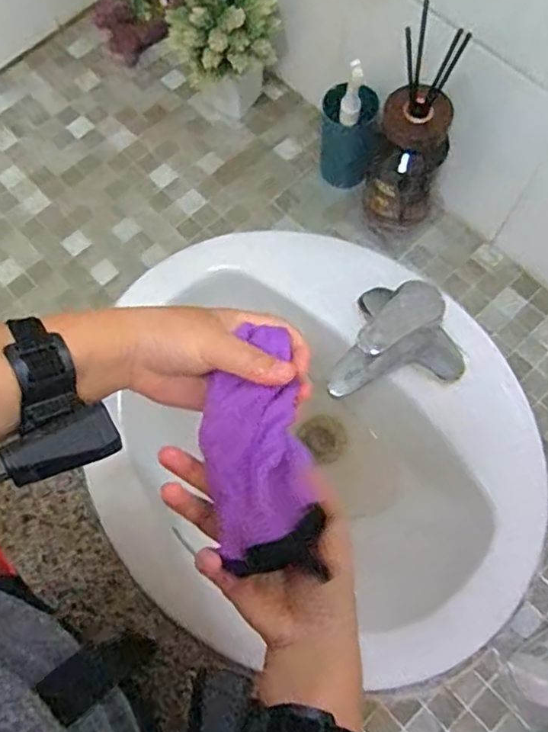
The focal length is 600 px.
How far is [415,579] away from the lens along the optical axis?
0.57 m

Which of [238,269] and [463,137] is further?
[238,269]

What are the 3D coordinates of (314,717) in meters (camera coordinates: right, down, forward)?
(0.023, 0.204, 0.348)

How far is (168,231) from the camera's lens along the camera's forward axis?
69.5 centimetres

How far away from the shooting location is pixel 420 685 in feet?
1.72

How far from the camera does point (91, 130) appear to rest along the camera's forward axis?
0.75 meters

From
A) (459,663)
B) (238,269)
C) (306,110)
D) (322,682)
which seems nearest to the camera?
(322,682)

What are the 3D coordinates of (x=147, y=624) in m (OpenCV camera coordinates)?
(-0.117, 0.237, 0.550)

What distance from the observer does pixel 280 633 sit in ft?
1.29

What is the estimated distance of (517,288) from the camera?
64.8 cm

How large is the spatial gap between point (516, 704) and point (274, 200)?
56.1 cm

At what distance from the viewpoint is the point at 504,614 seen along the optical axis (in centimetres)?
53.9

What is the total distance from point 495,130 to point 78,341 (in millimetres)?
453

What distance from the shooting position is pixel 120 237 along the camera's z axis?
27.37 inches

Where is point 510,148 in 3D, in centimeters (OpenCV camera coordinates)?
(23.2, -21.4, 59.9)

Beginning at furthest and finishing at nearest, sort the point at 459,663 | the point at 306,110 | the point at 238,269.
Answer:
the point at 306,110 → the point at 238,269 → the point at 459,663

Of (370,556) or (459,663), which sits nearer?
(459,663)

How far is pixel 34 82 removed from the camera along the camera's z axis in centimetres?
77.3

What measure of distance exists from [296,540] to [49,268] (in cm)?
47.1

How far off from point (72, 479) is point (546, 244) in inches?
21.37

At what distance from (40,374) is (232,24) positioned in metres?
0.44

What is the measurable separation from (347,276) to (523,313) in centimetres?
18.9
